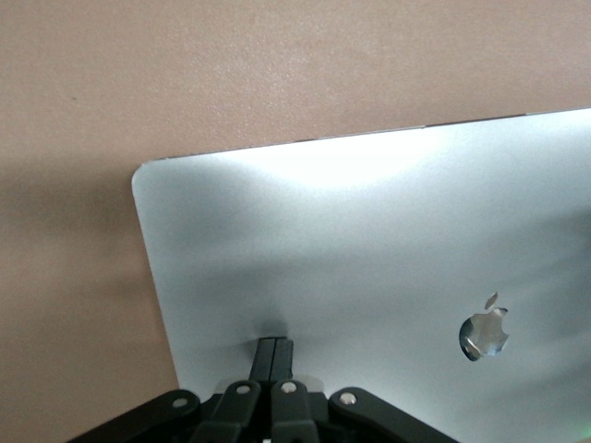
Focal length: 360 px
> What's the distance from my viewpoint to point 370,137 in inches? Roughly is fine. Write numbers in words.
Six inches.
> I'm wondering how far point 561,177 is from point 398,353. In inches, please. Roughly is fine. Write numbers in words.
Five inches.
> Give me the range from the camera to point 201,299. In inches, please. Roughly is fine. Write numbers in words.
Six inches.
